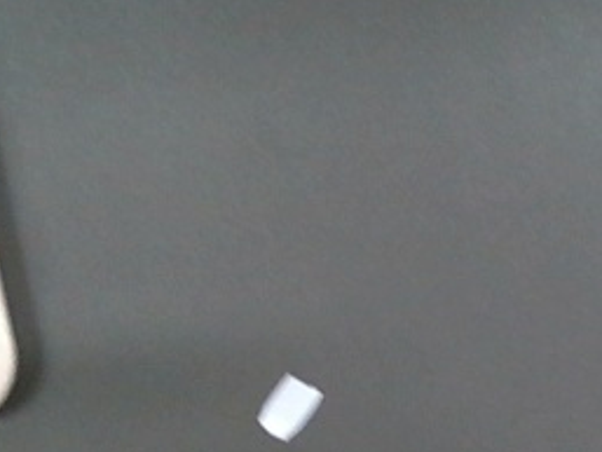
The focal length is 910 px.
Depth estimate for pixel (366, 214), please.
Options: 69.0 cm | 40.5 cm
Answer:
40.5 cm
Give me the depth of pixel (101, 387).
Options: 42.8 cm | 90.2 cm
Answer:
42.8 cm
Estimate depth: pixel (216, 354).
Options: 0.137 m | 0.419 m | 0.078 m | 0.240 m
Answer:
0.419 m
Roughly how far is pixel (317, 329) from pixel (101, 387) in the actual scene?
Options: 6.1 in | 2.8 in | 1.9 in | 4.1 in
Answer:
4.1 in
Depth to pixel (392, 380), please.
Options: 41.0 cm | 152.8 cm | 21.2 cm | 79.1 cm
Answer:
41.0 cm
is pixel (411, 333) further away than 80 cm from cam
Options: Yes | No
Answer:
No
